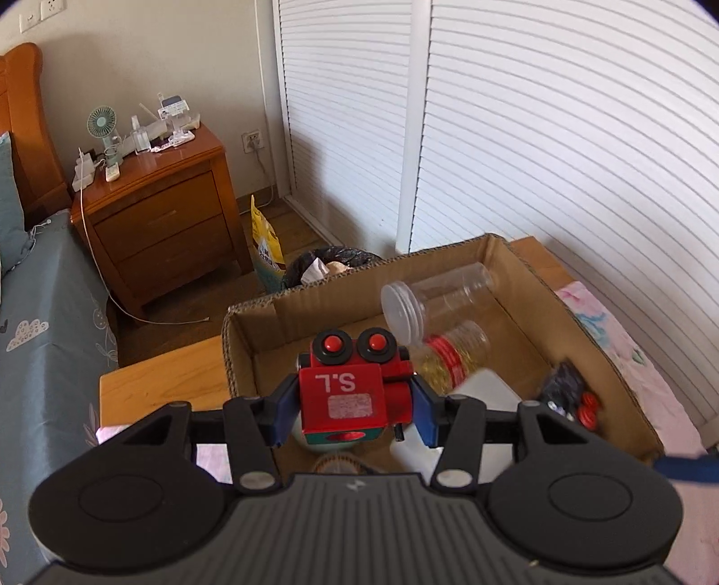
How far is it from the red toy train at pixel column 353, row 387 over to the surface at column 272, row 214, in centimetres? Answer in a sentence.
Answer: A straight line from the red toy train at pixel column 353, row 387 to the surface at column 272, row 214 would be 138.1 cm long.
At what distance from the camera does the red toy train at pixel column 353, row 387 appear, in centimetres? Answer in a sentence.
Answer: The red toy train at pixel column 353, row 387 lies at roughly 13.4 cm from the camera.
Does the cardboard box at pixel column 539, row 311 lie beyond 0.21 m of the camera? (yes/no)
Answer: Yes.
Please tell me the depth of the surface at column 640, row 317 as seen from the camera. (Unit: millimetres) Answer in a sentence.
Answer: The depth of the surface at column 640, row 317 is 370 mm.
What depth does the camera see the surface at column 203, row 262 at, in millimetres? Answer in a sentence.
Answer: The camera is separated from the surface at column 203, row 262 by 999 mm.
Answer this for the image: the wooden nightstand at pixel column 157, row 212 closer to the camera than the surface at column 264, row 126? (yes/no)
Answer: Yes.
